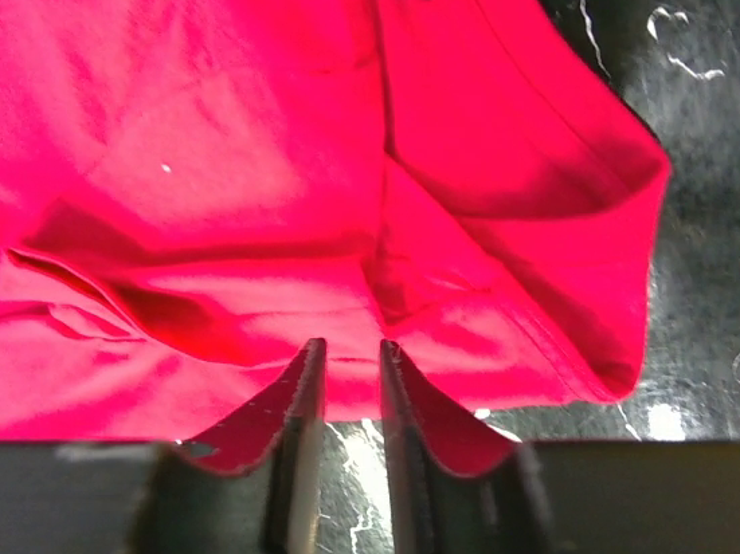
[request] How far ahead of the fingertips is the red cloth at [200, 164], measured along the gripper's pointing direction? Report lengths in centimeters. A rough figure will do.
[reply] Approx. 7 centimeters.
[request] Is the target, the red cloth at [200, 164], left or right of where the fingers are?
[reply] Left.
